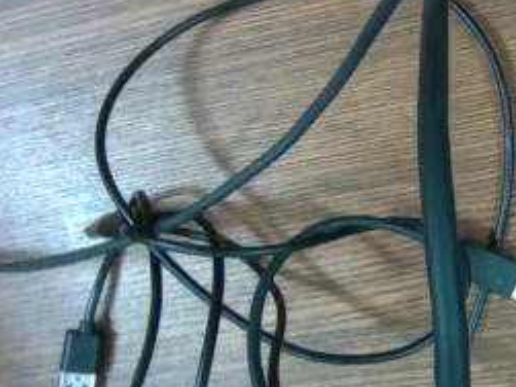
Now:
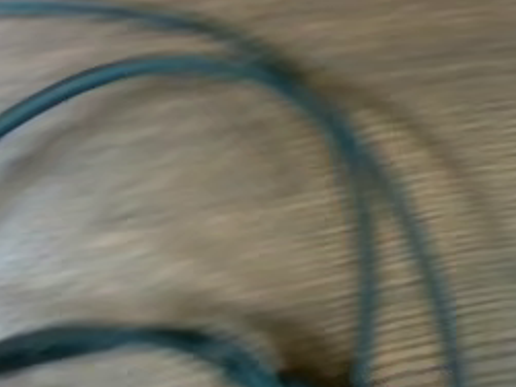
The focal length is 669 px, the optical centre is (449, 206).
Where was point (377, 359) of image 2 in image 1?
[513, 199]
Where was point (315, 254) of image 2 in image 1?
[476, 126]
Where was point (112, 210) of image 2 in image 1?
[350, 98]
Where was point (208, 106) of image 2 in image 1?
[408, 30]
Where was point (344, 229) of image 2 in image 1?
[495, 109]
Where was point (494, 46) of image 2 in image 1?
out of view
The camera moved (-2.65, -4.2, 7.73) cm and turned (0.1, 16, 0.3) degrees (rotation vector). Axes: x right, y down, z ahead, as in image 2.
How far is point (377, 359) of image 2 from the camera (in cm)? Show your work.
Same point in image 1: (513, 199)
Lens distortion: small
With the camera's turn undone = (513, 199) rotated by (-0.1, -16, -0.3) degrees = (325, 200)
Parallax in y = 200 − 359 = -159 px
Pixels from centre = 200 − 206 = -6 px
Depth = (focal length × move down − pixels from centre × move ahead) / parallax = (669 × (-4.2) − (-6) × 7.73) / (-159) = (-2809.8 − (-46.38)) / (-159) = -2763.42 / (-159) = 17.4 cm
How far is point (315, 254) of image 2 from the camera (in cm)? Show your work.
Same point in image 1: (476, 126)
Lens distortion: small
With the camera's turn undone = (476, 126) rotated by (-0.1, -16, -0.3) degrees = (286, 125)
Parallax in y = 125 − 254 = -129 px
Pixels from centre = 125 − 206 = -81 px
Depth = (focal length × move down − pixels from centre × move ahead) / parallax = (669 × (-4.2) − (-81) × 7.73) / (-129) = (-2809.8 − (-626.13)) / (-129) = -2183.67 / (-129) = 16.9 cm
